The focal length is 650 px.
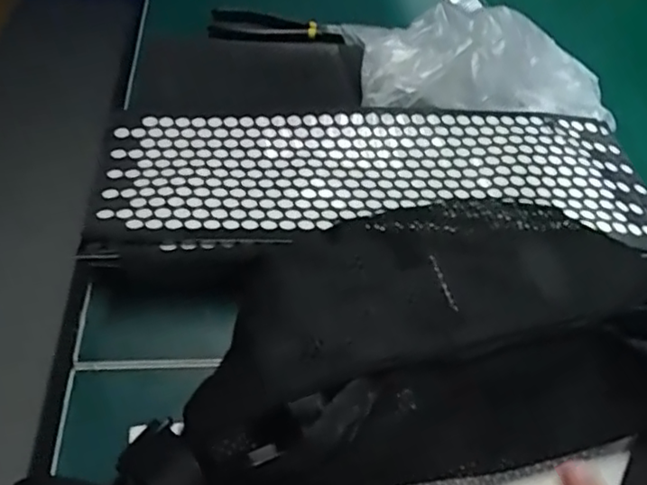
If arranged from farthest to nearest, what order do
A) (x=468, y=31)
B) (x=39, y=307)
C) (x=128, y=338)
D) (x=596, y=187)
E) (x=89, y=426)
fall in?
(x=39, y=307) → (x=468, y=31) → (x=596, y=187) → (x=128, y=338) → (x=89, y=426)

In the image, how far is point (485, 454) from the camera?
30.7cm

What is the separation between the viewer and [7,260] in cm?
136.2

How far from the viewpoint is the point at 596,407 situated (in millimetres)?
334

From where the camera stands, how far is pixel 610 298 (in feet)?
1.13

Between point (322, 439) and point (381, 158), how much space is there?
0.795 feet

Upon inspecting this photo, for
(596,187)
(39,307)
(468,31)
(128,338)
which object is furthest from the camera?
(39,307)

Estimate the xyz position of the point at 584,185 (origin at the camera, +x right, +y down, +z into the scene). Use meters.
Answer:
(0.181, -0.040, 0.454)

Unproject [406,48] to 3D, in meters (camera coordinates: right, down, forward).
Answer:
(0.064, -0.151, 0.504)

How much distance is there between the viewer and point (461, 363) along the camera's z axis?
12.01 inches

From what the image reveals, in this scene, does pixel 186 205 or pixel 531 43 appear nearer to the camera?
pixel 186 205

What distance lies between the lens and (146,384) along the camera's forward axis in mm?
336

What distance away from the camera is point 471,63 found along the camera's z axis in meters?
0.50

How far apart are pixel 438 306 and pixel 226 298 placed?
0.384 ft

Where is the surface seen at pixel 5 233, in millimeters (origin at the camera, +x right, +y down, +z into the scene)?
(-691, -19, 1387)

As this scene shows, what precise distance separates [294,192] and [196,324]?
0.12 metres

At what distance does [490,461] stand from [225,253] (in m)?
0.18

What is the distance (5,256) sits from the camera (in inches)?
53.66

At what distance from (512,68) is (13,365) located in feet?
3.80

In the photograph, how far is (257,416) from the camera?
282 millimetres

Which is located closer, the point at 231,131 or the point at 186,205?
the point at 186,205

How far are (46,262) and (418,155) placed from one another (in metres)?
1.12

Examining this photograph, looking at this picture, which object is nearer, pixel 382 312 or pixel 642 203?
pixel 382 312
